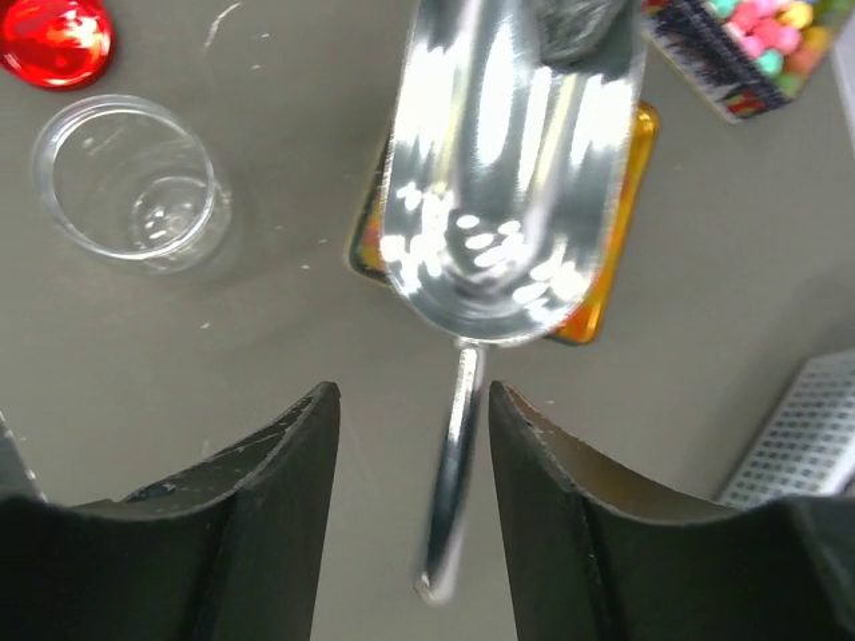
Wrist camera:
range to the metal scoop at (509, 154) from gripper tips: 7 centimeters
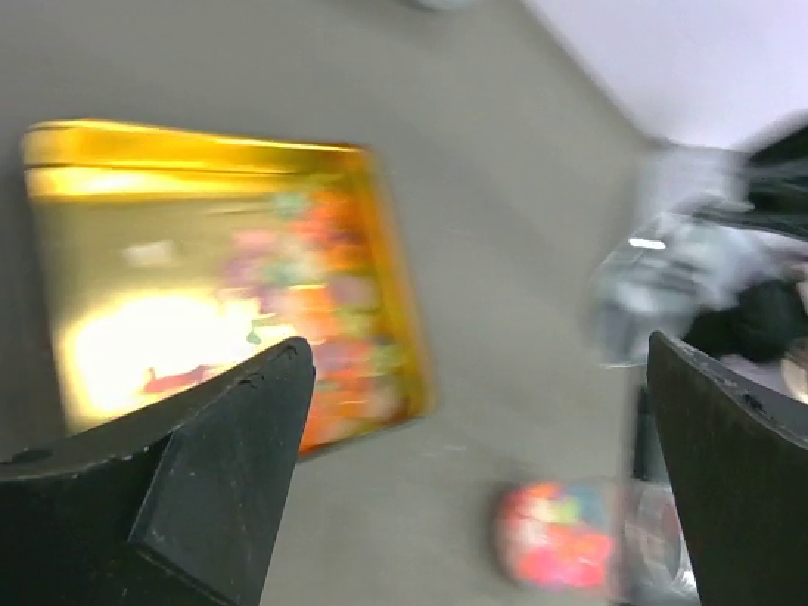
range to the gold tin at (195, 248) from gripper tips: 23 centimeters
